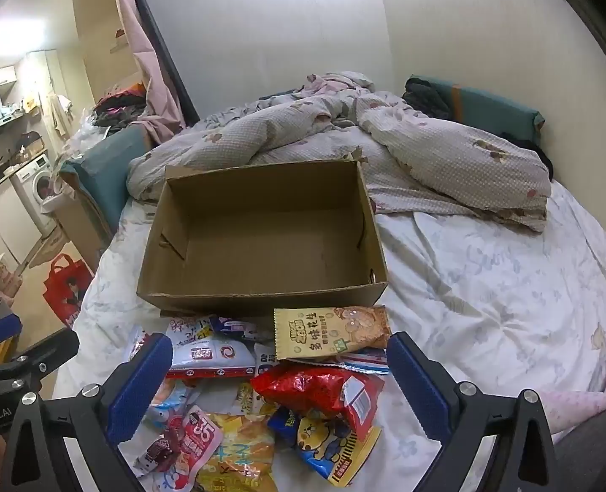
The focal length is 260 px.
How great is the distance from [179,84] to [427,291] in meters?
1.384

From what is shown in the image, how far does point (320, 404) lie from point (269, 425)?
0.158ft

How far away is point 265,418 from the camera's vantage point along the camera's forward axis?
0.624 feet

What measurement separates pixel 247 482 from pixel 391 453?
0.132 meters

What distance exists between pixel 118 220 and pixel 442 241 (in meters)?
0.764

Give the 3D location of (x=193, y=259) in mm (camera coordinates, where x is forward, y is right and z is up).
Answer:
(381, -171, -20)

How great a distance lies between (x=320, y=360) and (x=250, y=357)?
0.291 feet

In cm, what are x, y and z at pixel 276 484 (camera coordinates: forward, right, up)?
(16.2, -1.8, -21.7)

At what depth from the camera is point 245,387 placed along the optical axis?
0.805 ft

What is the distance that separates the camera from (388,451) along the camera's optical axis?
0.579 feet

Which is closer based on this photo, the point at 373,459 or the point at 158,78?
the point at 373,459

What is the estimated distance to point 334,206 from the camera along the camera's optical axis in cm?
41.6

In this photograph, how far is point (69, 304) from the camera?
72.9 cm

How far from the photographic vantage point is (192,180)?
34.2 cm

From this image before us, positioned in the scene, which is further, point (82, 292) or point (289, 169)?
point (82, 292)

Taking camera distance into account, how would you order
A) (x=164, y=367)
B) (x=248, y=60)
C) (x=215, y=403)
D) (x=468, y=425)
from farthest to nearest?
(x=248, y=60) > (x=215, y=403) > (x=164, y=367) > (x=468, y=425)

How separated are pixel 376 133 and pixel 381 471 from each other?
65.0cm

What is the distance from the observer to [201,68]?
1.247 metres

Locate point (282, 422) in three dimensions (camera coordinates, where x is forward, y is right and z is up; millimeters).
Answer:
(182, -14, -147)

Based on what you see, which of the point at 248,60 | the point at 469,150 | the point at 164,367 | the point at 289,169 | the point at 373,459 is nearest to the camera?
the point at 164,367

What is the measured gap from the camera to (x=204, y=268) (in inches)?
14.59

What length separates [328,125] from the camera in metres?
0.722

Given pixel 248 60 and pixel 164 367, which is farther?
pixel 248 60
